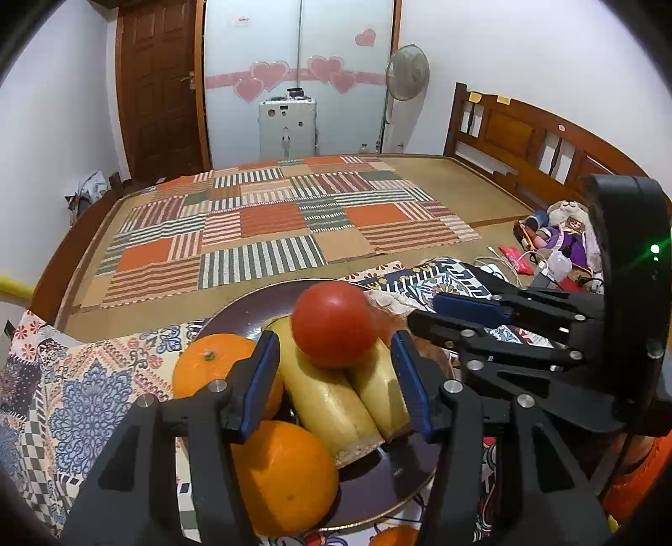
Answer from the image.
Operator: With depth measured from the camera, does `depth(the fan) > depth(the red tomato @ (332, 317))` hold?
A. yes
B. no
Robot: A.
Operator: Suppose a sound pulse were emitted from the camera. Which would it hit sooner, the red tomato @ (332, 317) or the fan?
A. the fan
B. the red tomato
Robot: B.
